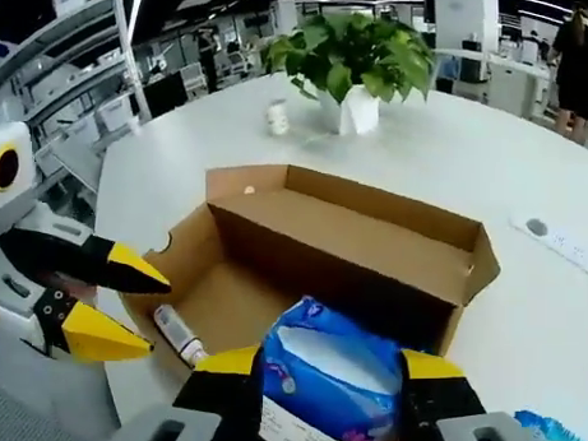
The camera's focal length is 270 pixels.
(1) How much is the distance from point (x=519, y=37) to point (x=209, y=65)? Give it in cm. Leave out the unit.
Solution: 625
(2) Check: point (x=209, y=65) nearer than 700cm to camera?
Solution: Yes.
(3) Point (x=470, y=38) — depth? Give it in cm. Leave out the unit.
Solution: 324
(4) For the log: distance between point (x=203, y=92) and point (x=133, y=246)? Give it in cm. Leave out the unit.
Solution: 490
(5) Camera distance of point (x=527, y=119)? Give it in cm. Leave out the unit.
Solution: 201
